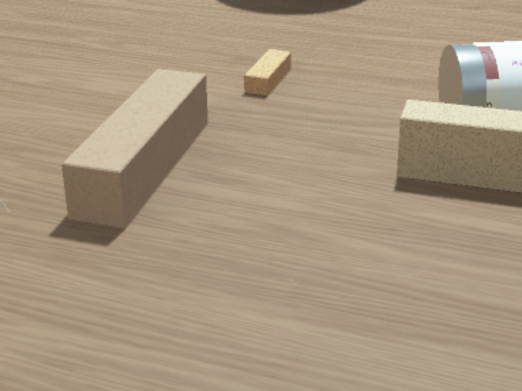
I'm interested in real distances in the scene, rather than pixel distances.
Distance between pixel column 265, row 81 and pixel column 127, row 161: 17.9 centimetres
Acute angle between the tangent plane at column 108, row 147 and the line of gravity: 90 deg
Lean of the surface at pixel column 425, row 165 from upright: 0 deg
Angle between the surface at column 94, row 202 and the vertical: 0 deg
